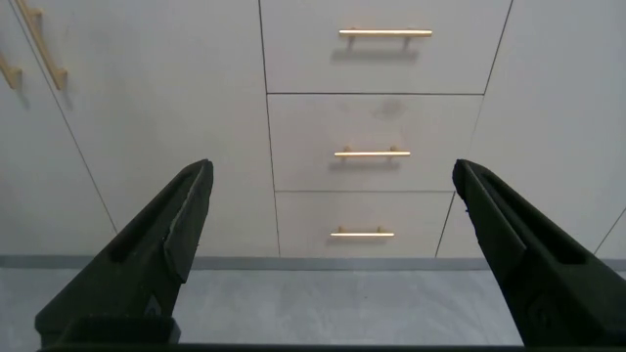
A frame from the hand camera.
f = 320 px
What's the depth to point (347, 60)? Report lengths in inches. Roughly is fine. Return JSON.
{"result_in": 22}
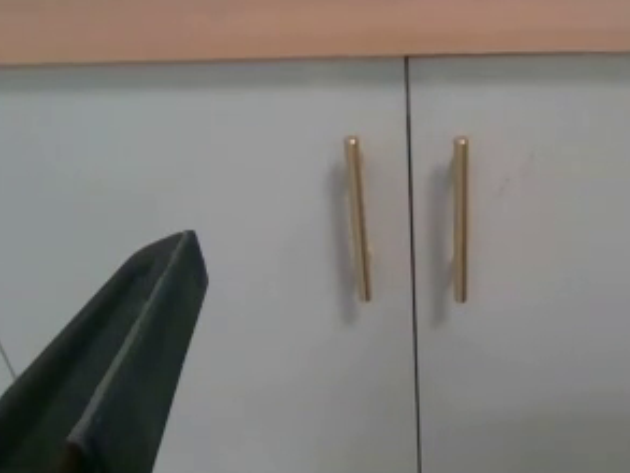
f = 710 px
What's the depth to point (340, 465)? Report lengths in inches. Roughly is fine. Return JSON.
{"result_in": 29}
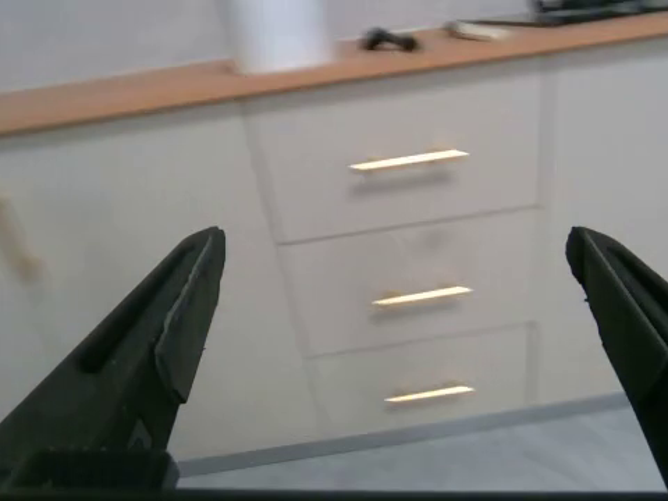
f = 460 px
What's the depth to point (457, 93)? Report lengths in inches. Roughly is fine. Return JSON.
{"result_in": 23}
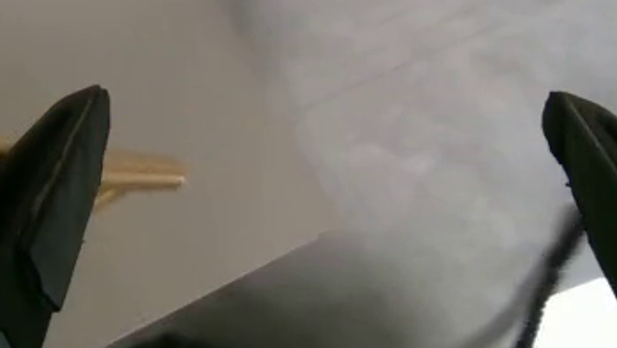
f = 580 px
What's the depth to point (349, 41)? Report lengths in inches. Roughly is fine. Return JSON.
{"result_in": 30}
